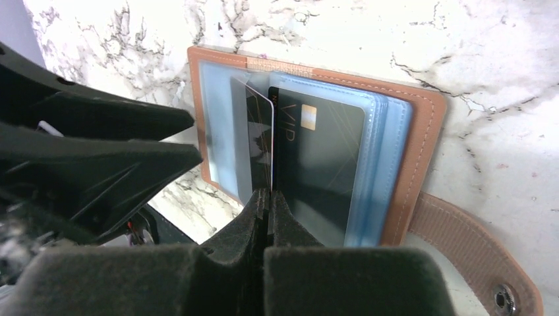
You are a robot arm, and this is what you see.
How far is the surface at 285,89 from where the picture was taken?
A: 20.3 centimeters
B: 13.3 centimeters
B

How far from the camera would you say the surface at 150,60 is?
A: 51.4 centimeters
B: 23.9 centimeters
B

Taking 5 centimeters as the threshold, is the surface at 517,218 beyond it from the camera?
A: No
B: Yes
B

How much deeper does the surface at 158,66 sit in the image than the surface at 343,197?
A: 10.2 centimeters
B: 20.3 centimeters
A

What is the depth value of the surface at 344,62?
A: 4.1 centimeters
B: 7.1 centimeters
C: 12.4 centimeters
C

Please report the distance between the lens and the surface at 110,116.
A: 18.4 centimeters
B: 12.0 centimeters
A

